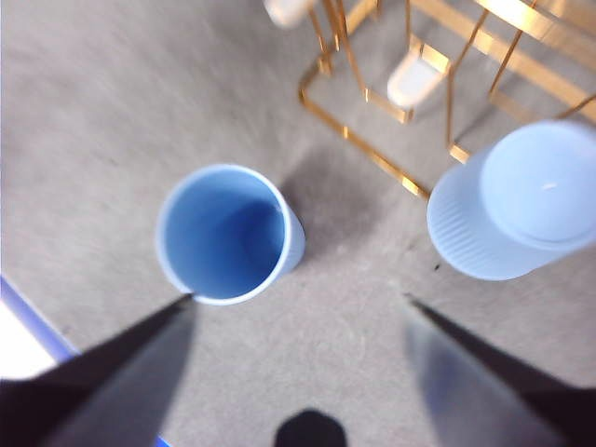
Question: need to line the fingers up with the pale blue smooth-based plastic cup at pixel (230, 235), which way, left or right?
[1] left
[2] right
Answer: 1

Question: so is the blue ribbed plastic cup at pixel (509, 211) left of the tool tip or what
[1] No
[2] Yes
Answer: 1

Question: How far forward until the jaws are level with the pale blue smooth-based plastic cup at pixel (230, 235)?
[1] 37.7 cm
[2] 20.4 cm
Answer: 2

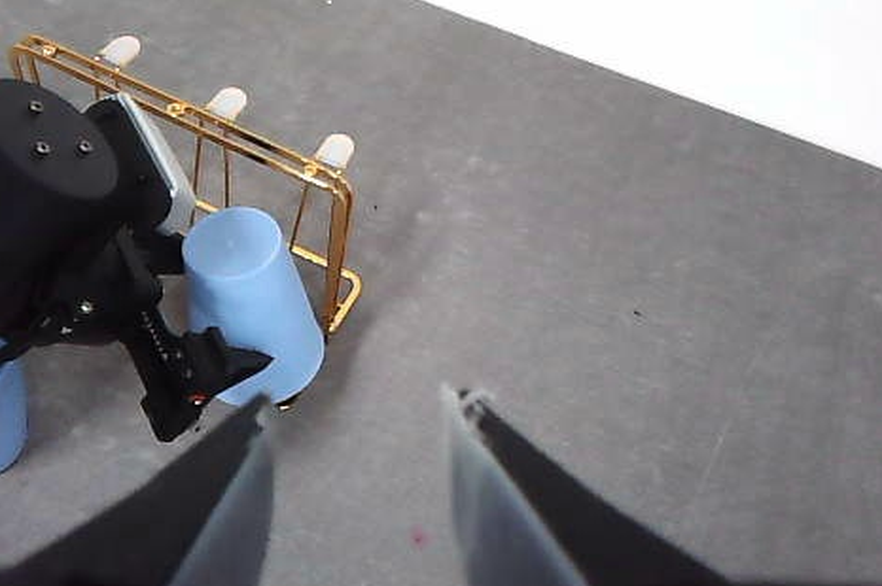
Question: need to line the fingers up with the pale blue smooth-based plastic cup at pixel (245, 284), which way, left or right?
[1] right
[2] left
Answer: 2

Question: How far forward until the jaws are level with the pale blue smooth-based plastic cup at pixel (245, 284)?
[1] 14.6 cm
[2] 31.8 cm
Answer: 2

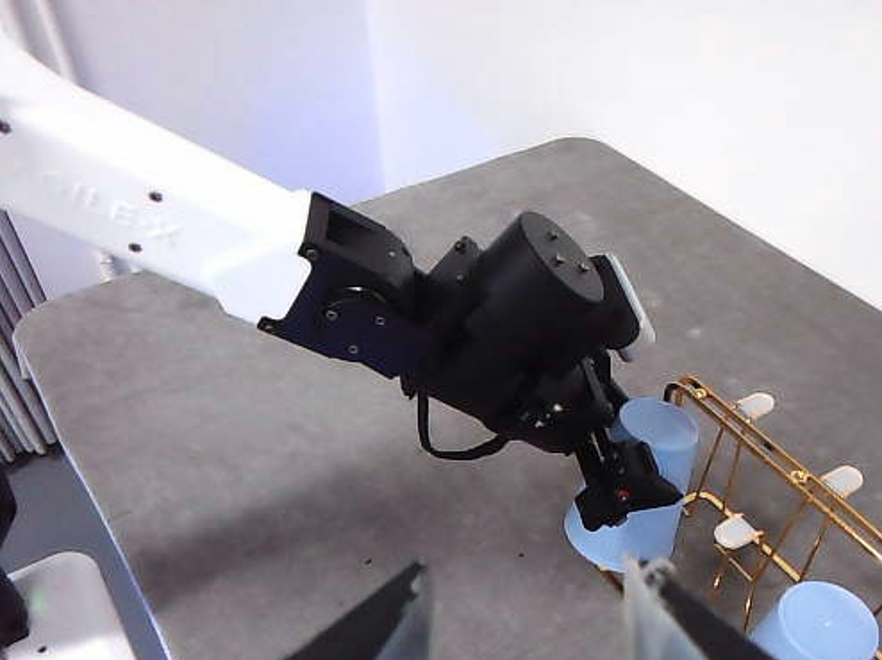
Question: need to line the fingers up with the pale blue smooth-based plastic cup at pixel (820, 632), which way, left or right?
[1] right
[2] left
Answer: 1

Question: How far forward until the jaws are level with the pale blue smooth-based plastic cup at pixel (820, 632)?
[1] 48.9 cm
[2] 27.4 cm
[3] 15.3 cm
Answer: 2

